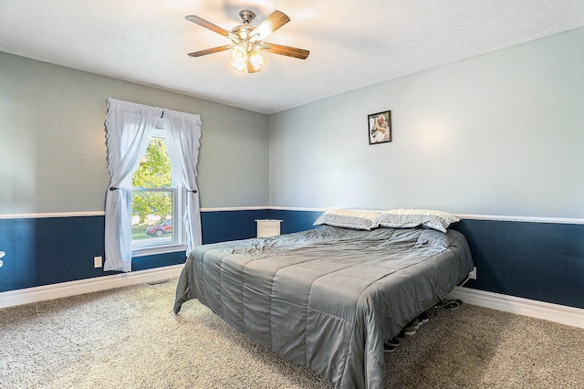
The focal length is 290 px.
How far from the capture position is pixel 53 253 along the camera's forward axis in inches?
121

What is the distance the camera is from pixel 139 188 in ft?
12.1

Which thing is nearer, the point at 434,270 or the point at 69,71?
the point at 434,270

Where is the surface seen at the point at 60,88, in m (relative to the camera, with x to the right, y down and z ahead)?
(-2.48, -1.14, 3.12)

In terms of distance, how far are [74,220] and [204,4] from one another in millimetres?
2643

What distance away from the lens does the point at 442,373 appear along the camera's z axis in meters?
1.77

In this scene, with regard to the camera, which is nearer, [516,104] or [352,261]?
[352,261]

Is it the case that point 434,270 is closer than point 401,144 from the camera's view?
Yes

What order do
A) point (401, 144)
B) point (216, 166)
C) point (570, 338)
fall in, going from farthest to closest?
point (216, 166)
point (401, 144)
point (570, 338)

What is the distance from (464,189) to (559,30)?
153 centimetres

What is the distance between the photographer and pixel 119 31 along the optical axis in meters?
2.49

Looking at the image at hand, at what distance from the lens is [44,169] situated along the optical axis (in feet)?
9.91

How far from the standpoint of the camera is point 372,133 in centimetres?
369

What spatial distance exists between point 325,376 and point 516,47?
3.24 metres

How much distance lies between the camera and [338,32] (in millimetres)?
2514

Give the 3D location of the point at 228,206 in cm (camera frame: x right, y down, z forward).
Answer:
(-98, 19, 451)

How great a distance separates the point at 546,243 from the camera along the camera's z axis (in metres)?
2.56

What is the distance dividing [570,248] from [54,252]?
4.90m

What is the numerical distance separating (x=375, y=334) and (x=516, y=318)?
2.06 m

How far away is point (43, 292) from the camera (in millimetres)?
2984

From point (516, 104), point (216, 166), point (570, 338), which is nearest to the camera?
point (570, 338)

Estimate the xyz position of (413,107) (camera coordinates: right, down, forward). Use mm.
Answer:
(1402, -1003, 3354)

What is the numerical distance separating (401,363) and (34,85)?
163 inches
